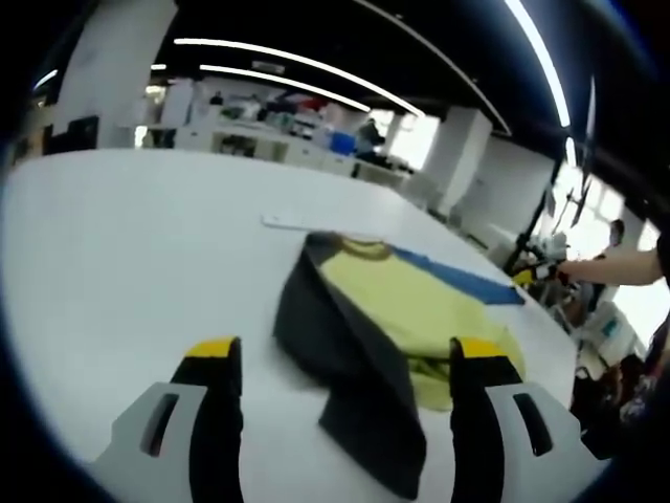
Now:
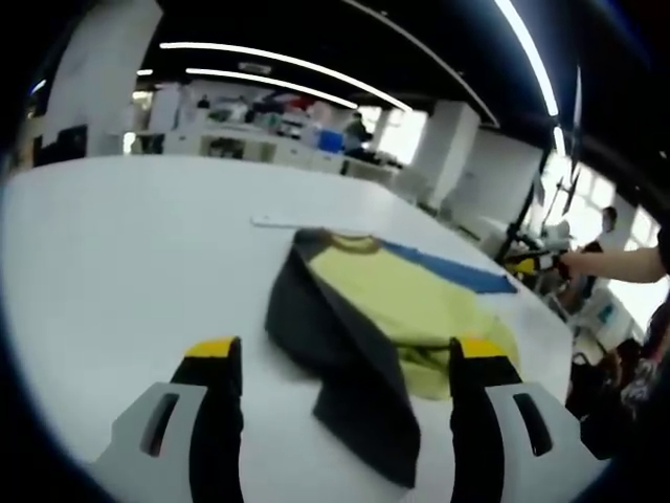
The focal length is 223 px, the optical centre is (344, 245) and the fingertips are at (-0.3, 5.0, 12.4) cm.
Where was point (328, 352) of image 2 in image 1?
[337, 359]
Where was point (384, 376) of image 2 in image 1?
[394, 388]
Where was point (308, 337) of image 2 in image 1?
[317, 343]
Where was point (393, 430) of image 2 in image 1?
[399, 442]
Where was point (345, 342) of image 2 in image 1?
[356, 351]
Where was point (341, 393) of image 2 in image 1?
[349, 403]
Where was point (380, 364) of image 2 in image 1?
[390, 374]
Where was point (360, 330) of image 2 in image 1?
[370, 338]
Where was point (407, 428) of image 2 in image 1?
[414, 440]
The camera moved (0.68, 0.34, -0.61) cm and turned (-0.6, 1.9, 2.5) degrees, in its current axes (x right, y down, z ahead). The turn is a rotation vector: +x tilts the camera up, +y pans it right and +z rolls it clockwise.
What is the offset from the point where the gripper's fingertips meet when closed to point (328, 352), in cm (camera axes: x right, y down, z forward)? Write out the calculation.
Same point in image 1: (337, 359)
Lens distortion: small
Corrected for the turn = (337, 359) rotated by (0.6, -1.9, -2.5) degrees = (335, 357)
Shift in x = 335 - 328 = 7 px, too small to triangulate
Estimated depth ≈ 17.4 cm
Right of the camera ≈ -1.4 cm
Down from the camera ≈ 9.1 cm
From the fingertips = (right, down, depth) - fingertips = (-1.4, 9.1, 17.4) - (-0.3, 5.0, 12.4) = (-1.1, 4.1, 5.0) cm
Between the fingers? no
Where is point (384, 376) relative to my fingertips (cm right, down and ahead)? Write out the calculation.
Same point in image 1: (394, 388)
Lens distortion: too large to triangulate
Estimated depth ≈ 15.3 cm
Right of the camera ≈ 3.2 cm
Down from the camera ≈ 10.4 cm
From the fingertips = (right, down, depth) - fingertips = (3.2, 10.4, 15.3) - (-0.3, 5.0, 12.4) = (3.5, 5.4, 2.9) cm
Between the fingers? no
